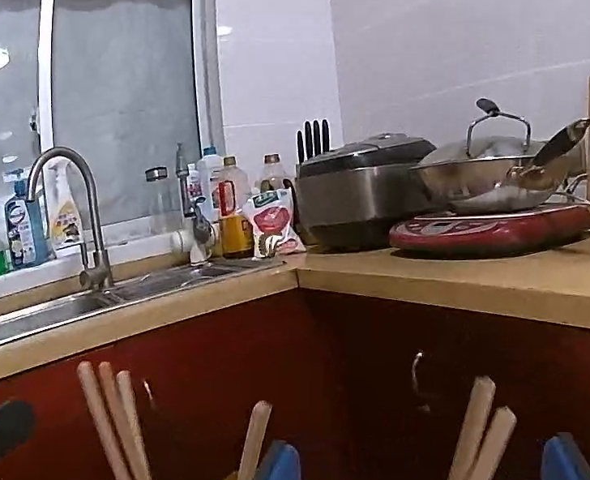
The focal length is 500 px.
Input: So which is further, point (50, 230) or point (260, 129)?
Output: point (260, 129)
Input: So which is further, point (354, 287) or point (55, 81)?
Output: point (55, 81)
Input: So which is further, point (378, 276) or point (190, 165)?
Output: point (190, 165)
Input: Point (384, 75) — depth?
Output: about 1.52 m
